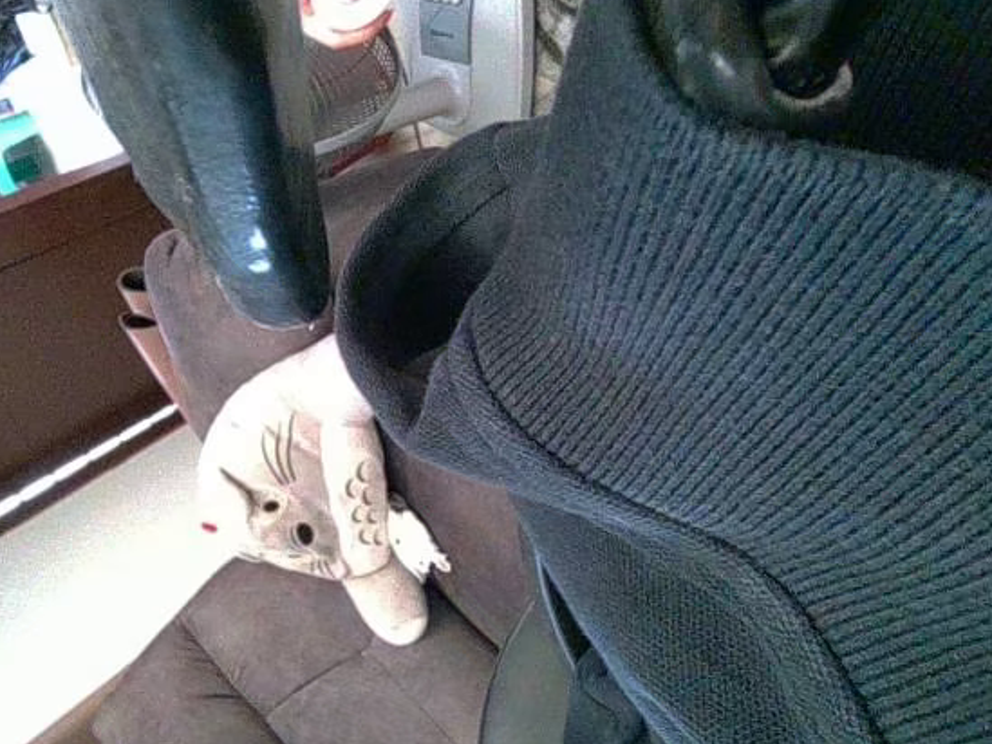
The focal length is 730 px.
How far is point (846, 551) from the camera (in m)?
0.064
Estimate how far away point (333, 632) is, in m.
0.970
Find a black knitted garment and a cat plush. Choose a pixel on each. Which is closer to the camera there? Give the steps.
Black knitted garment: pixel (718, 362), depth ≈ 6.1 cm
Cat plush: pixel (293, 484), depth ≈ 78.2 cm
Compare the depths: 6.1 < 78.2
Closer: black knitted garment
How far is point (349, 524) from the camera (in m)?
0.842
